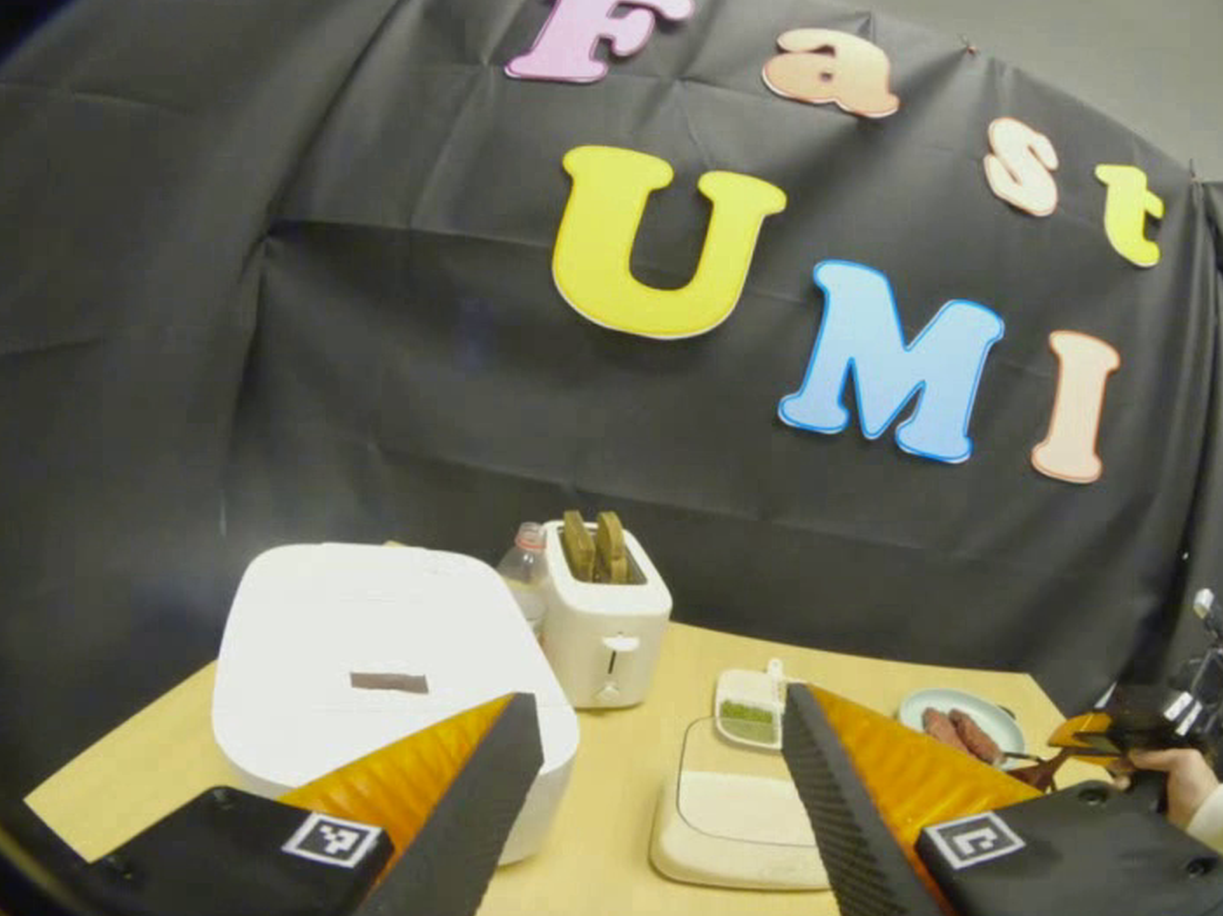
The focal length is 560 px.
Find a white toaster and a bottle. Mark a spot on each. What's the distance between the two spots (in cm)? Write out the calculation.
White toaster: at (601, 619), depth ≈ 56.8 cm
Bottle: at (525, 561), depth ≈ 58.0 cm
Gap across the image ≈ 10.7 cm
Depth gap = 58.0 − 56.8 = 1.2 cm
Total distance = √(gap across the image² + depth gap²) = √(10.7² + 1.2²) = 10.8 cm
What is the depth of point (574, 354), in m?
0.76
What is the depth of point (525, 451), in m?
0.78
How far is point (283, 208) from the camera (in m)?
0.69
